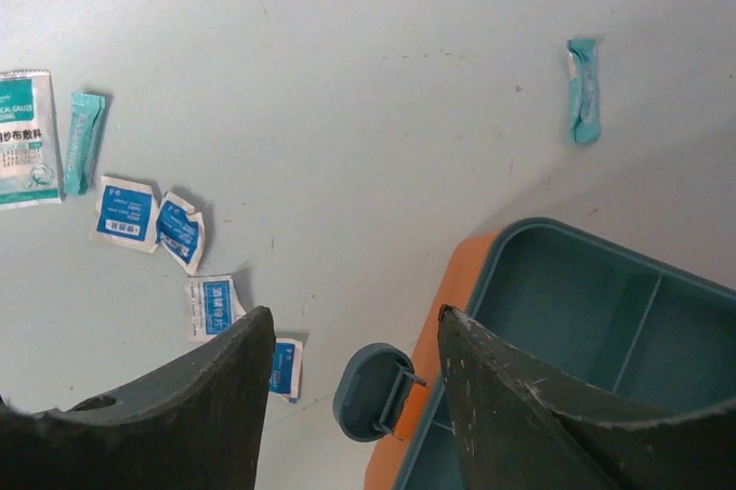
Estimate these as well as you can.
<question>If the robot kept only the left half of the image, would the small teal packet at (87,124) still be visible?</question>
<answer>yes</answer>
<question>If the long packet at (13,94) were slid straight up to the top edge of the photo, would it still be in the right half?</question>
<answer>no</answer>
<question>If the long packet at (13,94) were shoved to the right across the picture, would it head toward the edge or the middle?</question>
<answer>the middle</answer>
